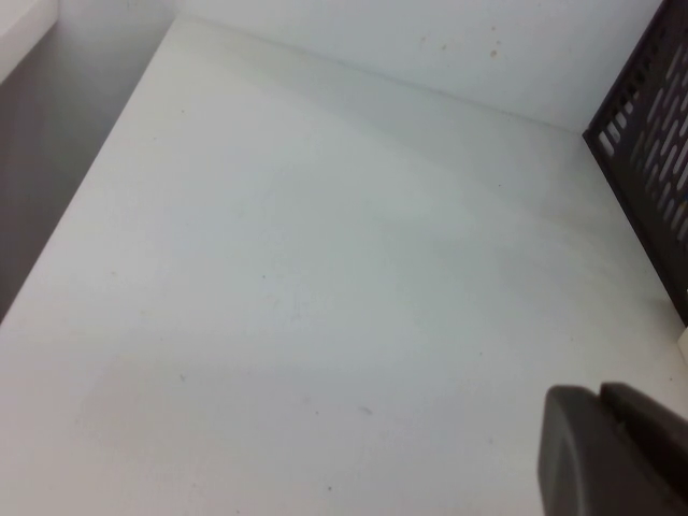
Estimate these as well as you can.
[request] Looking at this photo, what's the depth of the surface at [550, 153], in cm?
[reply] about 54.6 centimetres
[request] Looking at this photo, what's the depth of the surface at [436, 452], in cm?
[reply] about 27.1 centimetres
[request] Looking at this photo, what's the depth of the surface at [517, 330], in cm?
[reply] about 35.2 centimetres
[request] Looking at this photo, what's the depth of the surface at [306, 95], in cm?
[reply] about 48.4 centimetres
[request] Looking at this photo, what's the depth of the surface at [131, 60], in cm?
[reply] about 55.3 centimetres
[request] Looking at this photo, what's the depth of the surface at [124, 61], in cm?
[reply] about 55.3 centimetres
